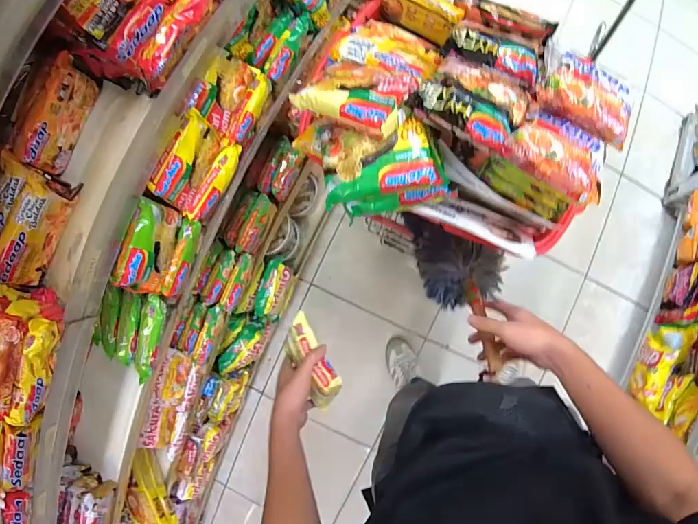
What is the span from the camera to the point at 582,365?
400 millimetres

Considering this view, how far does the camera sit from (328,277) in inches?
51.73

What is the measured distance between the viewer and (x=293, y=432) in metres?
0.51

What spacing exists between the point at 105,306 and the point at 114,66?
1.262 ft

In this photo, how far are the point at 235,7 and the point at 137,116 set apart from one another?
7.08 inches

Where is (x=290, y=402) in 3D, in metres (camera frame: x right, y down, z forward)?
(-0.080, 0.183, 0.533)

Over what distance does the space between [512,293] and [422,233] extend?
665 millimetres

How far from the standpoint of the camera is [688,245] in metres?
0.91

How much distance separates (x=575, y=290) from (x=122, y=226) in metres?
1.24

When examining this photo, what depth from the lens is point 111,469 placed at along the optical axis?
2.202 feet

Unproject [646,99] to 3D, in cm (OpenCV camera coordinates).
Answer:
(107.8, -62.4, 120.3)

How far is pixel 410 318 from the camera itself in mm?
1252

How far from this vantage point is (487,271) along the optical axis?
633 millimetres

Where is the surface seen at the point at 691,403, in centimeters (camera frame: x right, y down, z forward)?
(85.5, 36.1, 77.0)

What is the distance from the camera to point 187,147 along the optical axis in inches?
20.80

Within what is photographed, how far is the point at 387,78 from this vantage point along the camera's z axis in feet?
1.45

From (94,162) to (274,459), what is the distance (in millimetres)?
422

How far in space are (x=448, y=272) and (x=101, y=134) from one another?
1.721ft
